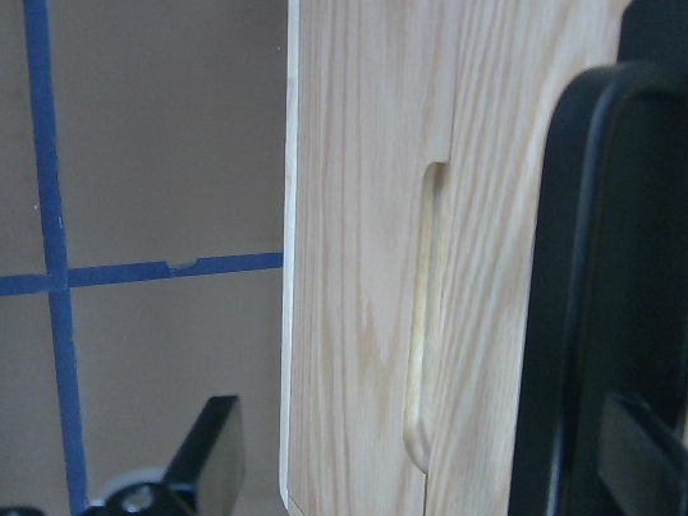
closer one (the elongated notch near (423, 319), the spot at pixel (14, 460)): elongated notch near (423, 319)
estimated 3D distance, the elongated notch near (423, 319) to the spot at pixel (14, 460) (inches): 9.3
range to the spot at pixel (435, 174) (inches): 8.9
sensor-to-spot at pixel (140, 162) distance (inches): 12.6
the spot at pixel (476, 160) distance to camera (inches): 7.9
